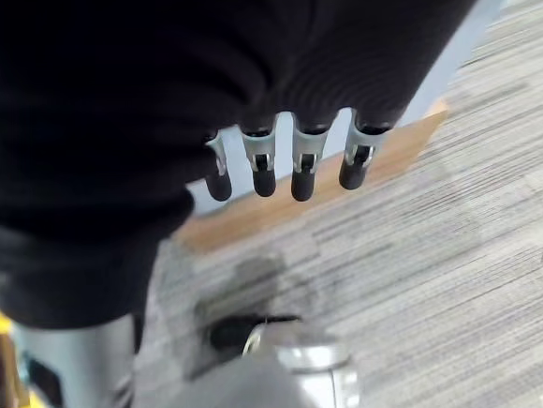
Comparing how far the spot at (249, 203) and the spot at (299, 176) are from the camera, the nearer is the spot at (299, 176).
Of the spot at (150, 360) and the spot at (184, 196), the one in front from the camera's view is the spot at (184, 196).
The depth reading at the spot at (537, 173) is 0.653 m.
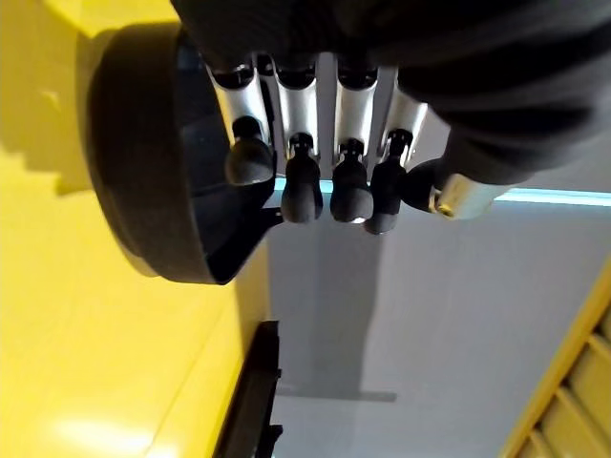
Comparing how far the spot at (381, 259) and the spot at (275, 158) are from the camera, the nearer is the spot at (275, 158).
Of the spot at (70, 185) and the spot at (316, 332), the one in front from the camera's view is the spot at (70, 185).
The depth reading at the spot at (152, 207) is 0.155 m.
